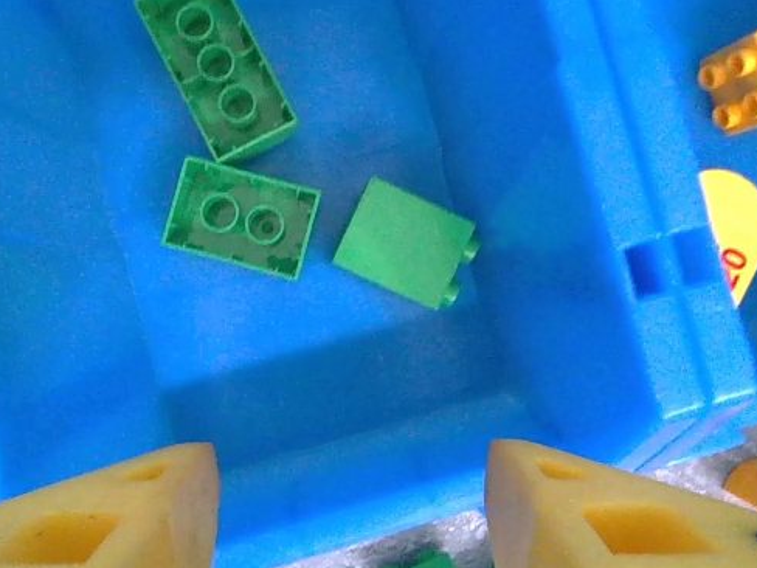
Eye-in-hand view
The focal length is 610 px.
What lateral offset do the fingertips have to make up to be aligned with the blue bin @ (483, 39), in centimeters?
My estimate is 3.6 centimeters right.
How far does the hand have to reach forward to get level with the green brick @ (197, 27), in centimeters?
Roughly 15.9 centimeters.
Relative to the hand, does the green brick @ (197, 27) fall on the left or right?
Going by the photo, left.
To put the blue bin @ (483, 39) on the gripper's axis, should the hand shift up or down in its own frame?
Go up.
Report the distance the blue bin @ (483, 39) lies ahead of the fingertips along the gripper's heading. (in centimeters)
About 10.5 centimeters.
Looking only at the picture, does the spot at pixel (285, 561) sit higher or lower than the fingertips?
In the picture, the spot at pixel (285, 561) appears lower than the fingertips.
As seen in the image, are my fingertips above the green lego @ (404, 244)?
No.
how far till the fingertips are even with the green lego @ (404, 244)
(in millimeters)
Approx. 112 millimeters.
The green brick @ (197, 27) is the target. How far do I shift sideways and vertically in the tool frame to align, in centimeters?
Move 5.4 centimeters left and 4.9 centimeters up.
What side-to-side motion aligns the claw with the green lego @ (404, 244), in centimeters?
Maybe 1.8 centimeters right.
